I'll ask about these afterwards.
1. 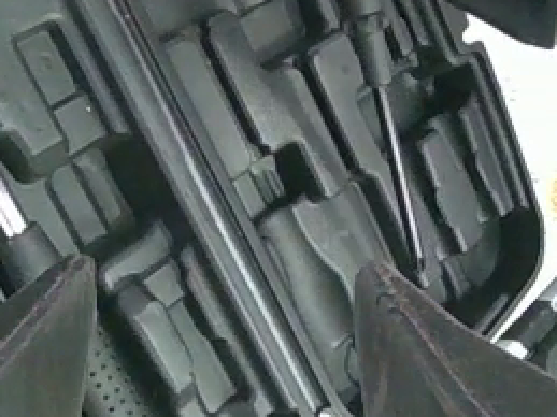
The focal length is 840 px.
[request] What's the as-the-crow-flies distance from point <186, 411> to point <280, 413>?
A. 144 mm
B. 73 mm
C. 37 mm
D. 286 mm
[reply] C
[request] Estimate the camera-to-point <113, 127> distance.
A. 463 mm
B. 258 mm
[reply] B
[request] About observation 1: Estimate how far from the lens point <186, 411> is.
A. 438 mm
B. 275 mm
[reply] B
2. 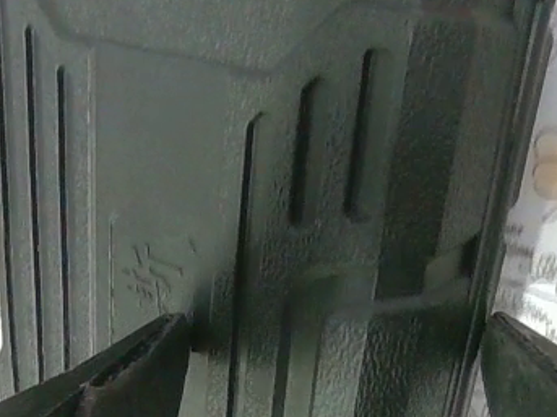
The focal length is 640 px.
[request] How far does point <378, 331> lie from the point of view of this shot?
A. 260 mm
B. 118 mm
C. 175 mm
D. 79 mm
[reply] B
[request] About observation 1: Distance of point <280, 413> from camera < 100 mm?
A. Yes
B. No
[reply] B
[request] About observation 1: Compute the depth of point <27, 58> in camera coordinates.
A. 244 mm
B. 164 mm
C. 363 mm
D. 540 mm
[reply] A
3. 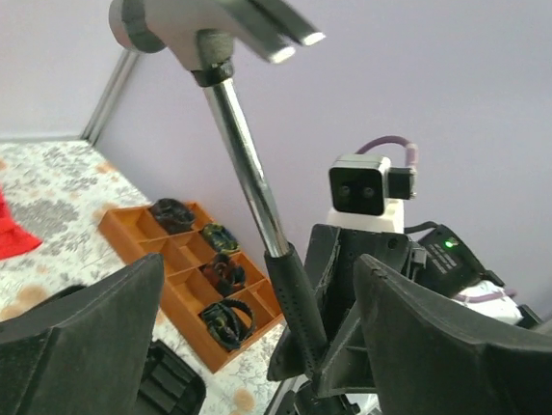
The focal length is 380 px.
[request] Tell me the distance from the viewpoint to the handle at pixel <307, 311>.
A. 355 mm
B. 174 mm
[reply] B
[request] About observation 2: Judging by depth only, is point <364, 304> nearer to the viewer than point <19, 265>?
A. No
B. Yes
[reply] B
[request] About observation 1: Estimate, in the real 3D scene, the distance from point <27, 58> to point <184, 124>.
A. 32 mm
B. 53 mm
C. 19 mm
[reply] B
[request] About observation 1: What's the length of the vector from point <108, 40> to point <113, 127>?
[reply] 27 mm
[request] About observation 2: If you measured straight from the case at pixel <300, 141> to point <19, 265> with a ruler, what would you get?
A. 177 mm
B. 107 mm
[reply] B
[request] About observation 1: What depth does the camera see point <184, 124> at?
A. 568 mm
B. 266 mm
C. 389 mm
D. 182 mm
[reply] B
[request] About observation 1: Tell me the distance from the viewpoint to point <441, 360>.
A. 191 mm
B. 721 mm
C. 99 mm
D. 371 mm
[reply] C
